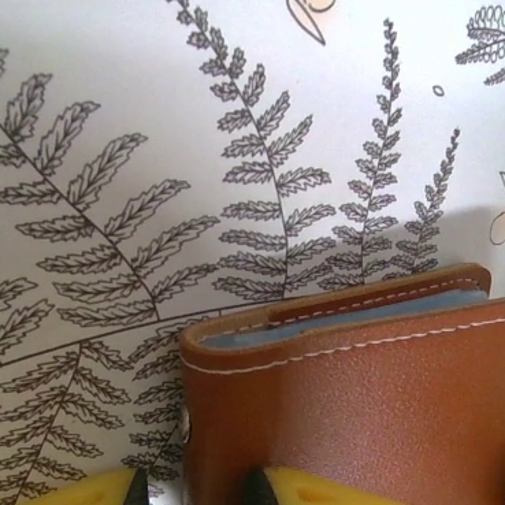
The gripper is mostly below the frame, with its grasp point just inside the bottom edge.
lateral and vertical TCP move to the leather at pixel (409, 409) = 38mm right, 10mm up.
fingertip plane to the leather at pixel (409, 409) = 9mm.
